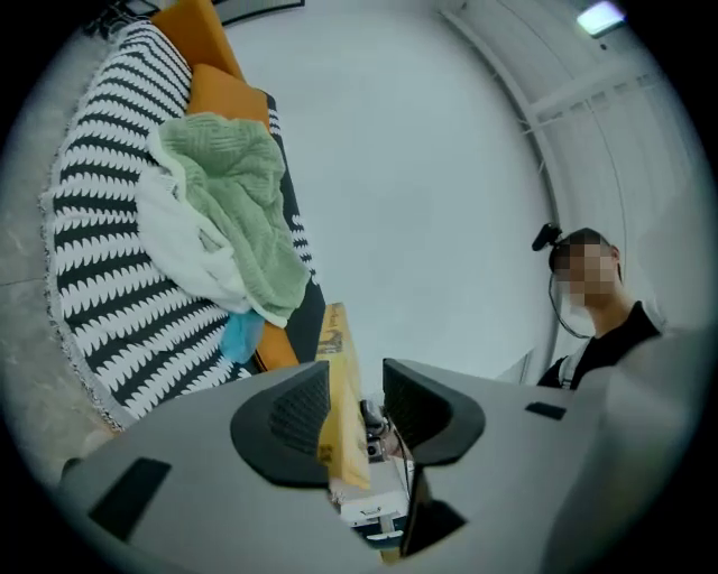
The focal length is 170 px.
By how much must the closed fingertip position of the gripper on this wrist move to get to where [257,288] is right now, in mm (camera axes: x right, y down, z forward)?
(-276, -36, 305)

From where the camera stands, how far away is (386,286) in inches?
30.88

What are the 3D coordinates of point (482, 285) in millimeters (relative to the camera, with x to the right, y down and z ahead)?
(765, 19, 901)

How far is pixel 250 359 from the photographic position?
0.42m

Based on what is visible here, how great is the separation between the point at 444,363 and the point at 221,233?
1.21 metres

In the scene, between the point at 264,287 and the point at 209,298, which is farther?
the point at 264,287

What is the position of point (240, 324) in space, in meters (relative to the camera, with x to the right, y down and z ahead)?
(-0.330, 0.120, 0.415)

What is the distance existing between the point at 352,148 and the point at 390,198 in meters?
0.30

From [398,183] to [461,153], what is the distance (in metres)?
0.51

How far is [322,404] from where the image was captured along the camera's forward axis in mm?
100

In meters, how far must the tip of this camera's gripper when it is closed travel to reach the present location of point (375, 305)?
0.68

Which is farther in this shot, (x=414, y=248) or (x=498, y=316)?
(x=498, y=316)

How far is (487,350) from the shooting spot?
982 mm

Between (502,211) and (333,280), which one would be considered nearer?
(333,280)

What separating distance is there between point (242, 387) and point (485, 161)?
4.609ft

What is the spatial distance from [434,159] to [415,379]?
1042mm

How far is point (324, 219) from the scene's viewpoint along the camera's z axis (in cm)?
69.8

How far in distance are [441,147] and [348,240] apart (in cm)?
76.1

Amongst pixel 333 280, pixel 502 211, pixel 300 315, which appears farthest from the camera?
pixel 502 211

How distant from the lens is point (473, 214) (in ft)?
2.72

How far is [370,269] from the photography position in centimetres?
76.1

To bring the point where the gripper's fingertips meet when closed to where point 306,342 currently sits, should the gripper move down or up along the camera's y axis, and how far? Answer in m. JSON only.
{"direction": "down", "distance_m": 0.192}

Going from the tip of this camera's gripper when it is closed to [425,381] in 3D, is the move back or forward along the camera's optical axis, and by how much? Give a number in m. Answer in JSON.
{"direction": "back", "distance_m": 0.036}

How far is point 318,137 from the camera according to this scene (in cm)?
63.7

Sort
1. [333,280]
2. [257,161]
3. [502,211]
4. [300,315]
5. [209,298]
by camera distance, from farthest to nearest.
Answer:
1. [502,211]
2. [333,280]
3. [300,315]
4. [257,161]
5. [209,298]

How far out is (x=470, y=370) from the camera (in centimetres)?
97.1

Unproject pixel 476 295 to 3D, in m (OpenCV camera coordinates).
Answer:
(0.712, 0.080, 0.899)
